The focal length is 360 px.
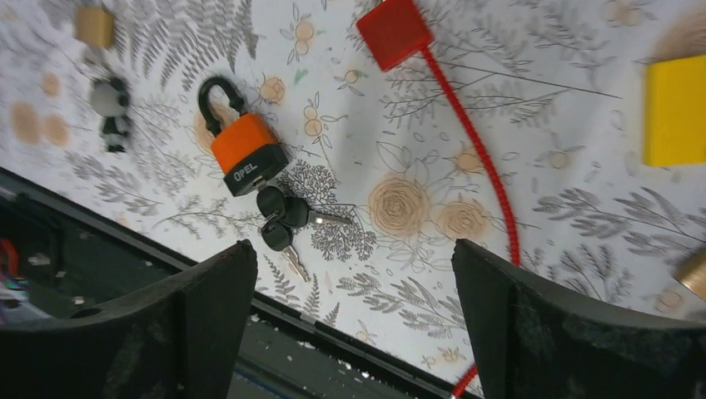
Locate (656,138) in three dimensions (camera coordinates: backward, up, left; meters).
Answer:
(-0.176, 0.032, -0.148)

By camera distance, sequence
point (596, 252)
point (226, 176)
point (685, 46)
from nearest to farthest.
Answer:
point (685, 46), point (596, 252), point (226, 176)

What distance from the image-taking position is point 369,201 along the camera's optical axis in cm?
24.3

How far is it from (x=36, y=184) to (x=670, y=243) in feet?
1.674

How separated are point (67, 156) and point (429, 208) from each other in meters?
0.328

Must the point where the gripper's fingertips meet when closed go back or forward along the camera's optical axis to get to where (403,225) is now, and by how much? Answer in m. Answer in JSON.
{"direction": "forward", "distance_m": 0.089}

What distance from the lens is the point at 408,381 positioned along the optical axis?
0.264m

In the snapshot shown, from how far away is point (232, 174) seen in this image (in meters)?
0.244

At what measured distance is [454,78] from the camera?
20.9 centimetres

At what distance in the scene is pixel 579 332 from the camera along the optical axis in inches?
2.61

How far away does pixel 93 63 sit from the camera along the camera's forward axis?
29.1 cm

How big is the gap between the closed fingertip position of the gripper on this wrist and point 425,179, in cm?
9.6

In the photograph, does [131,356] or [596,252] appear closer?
[131,356]

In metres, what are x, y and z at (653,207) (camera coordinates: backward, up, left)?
(-0.192, -0.002, -0.160)

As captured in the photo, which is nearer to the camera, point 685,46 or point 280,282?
point 685,46

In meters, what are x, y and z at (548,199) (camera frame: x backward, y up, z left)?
(-0.207, 0.002, -0.111)

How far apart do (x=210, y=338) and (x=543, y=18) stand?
8.44 inches

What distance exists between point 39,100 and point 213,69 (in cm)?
19.3

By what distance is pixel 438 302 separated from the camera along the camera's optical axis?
0.798ft

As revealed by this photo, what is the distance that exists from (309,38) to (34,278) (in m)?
0.382

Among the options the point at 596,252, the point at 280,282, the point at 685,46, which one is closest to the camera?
the point at 685,46

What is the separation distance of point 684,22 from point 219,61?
268 millimetres

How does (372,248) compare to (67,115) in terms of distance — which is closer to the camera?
(372,248)

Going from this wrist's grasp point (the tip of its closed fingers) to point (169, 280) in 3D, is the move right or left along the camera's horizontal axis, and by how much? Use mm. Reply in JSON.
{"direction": "left", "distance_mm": 52}

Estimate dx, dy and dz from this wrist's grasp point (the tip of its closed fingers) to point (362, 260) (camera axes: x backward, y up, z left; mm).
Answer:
(-105, -22, -5)

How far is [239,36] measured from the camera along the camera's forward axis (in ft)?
0.804

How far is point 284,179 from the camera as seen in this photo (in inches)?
10.21
